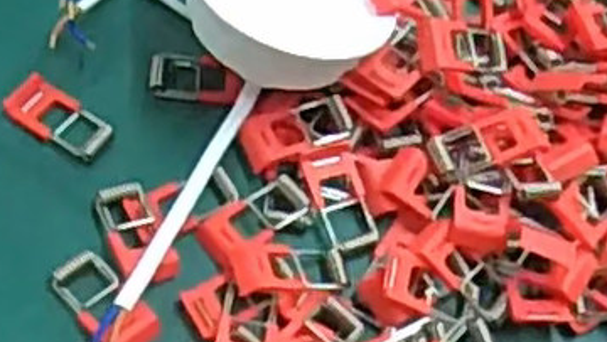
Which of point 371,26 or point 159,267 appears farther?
point 371,26

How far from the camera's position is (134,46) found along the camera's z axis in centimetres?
38.5

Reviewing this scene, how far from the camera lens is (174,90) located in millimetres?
376

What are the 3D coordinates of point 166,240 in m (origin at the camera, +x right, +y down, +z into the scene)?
(-0.043, 0.022, 0.334)

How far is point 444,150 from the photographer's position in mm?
352

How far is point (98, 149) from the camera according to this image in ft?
1.169

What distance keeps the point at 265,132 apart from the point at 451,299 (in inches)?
3.24

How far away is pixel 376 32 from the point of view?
1.183 ft

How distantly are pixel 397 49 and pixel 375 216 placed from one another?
0.209ft

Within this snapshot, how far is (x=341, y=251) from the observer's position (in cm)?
34.2

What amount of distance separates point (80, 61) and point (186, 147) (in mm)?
52

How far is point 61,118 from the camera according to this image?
1.189 ft

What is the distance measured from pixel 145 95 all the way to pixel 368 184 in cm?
8.4

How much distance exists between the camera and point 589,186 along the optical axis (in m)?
0.362

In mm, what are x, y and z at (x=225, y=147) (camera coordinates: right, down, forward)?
(-26, -8, 359)

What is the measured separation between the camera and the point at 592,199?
36.2 cm

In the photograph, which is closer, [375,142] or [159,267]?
[159,267]

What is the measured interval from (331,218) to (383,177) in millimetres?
22

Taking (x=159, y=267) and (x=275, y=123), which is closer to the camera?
(x=159, y=267)

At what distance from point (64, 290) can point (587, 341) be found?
164 millimetres

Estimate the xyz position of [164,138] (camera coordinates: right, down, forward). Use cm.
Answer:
(-4.7, -1.1, 36.3)
